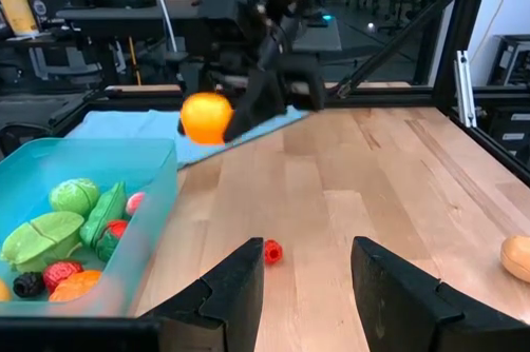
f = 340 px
<question>How far to the side of the end effector does the red strawberry seen at (58, 272) lie?</question>
<answer>left 0.198 meters</answer>
<question>How far to the side of the end effector does the orange fruit seen at (206, 114) lie?</question>
<answer>left 0.079 meters</answer>
<question>Report the distance the orange fruit seen at (206, 114) lies ahead of the fingertips along the gripper's heading.</question>
<answer>approx. 0.229 meters</answer>
<question>Along the direction of approach, how far does the red strawberry seen at (58, 272) lie ahead of the tips?</question>
<answer>approx. 0.151 meters</answer>
<question>Per the end effector's camera, does it need to go up or down to point at the orange fruit seen at (206, 114)?</question>
<answer>up</answer>
